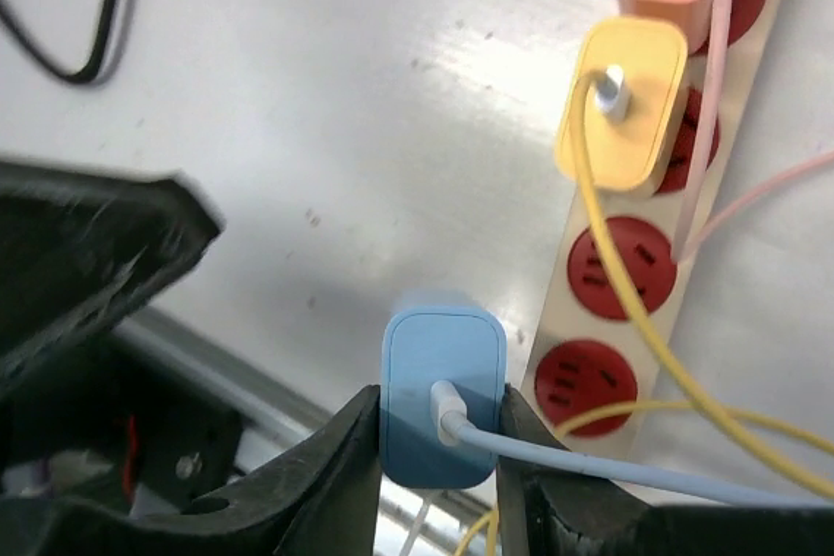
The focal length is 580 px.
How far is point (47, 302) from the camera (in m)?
0.10
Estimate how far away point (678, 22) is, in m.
0.15
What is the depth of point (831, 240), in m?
0.20
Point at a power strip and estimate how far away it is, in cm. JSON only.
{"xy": [590, 360], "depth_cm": 20.6}
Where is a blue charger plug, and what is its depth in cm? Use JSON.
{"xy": [435, 343], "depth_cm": 12.6}
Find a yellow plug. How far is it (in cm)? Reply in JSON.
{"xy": [643, 50], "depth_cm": 14.6}
